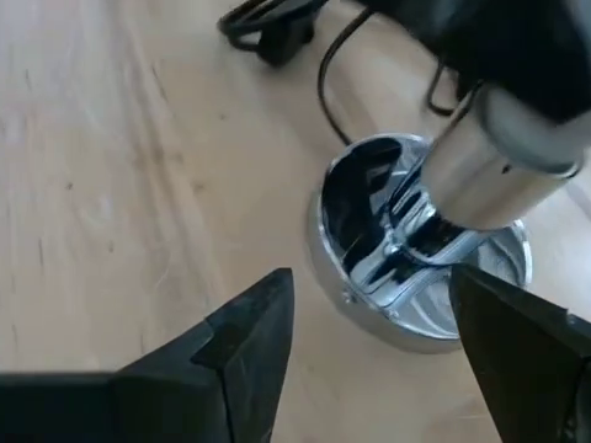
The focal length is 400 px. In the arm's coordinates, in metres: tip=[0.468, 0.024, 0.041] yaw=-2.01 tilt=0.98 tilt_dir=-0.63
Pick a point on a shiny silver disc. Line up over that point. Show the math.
Shiny silver disc: pixel (420, 277)
Spot straight below the gripper: (333, 340)
Offset right in the picture ≈ 0.029 m
Offset up in the picture ≈ 0.021 m
Picture right, in the arm's axes = (cos(yaw), sin(yaw)) = (cos(-2.01), sin(-2.01)) = (-0.425, -0.905)
Picture up, in the arm's axes = (-sin(yaw), cos(yaw)) = (0.905, -0.425)
Move = offset right · picture right + offset up · picture up = 0.029 · (-0.425, -0.905) + 0.021 · (0.905, -0.425) = (0.007, -0.035) m
Goal = tip + move = (0.468, 0.024) + (0.007, -0.035) = (0.475, -0.011) m
Length of the move = √(0.007² + (-0.035)²) = 0.036 m
Lined up before moving (within 0.02 m)? 0.036 ≥ 0.02, so no
